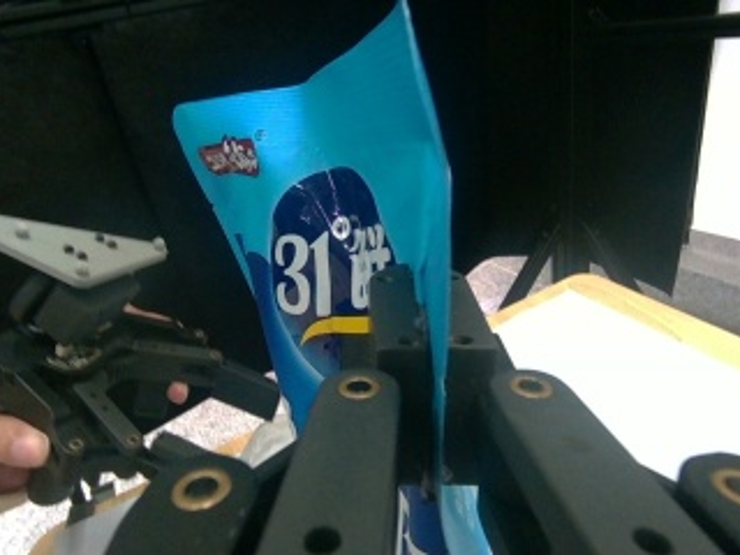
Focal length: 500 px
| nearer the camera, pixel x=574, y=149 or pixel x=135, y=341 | pixel x=135, y=341 |
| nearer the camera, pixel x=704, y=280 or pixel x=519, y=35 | pixel x=519, y=35 |
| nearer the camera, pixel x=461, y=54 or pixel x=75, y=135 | pixel x=75, y=135 |
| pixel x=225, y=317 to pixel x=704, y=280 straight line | 141 centimetres |
